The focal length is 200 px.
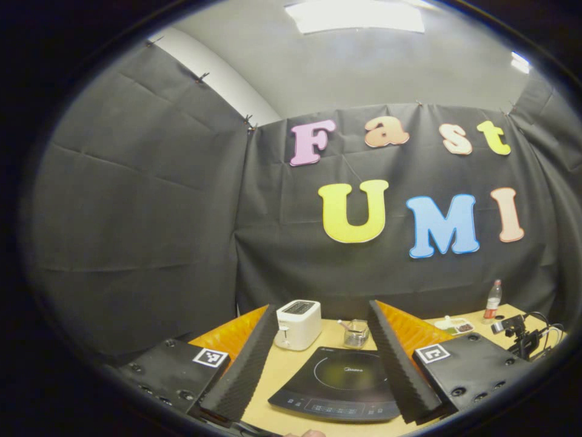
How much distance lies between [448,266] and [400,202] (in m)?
0.425

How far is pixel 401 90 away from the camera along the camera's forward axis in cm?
155.3

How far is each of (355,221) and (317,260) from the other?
28.3cm

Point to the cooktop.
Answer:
(341, 385)

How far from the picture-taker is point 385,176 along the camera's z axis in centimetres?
87.6

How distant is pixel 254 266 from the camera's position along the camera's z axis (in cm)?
107.7

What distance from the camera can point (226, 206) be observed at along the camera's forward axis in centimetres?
110.4

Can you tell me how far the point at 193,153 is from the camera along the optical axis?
89.5 cm

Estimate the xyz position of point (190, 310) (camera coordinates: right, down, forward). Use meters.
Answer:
(-0.496, 0.485, 0.737)

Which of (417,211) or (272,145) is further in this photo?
(272,145)

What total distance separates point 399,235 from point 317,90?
7.392 feet

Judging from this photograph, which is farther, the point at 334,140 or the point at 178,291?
the point at 334,140

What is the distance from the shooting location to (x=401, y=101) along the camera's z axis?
1.723m

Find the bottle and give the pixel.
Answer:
(493, 300)

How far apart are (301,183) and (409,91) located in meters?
2.047

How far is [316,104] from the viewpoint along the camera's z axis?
86.32 inches

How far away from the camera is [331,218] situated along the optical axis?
0.943m

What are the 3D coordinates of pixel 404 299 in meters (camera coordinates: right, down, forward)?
(0.497, 0.419, 0.694)

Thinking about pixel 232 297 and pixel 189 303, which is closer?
pixel 189 303

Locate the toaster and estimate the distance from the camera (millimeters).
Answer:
(298, 324), 562 millimeters
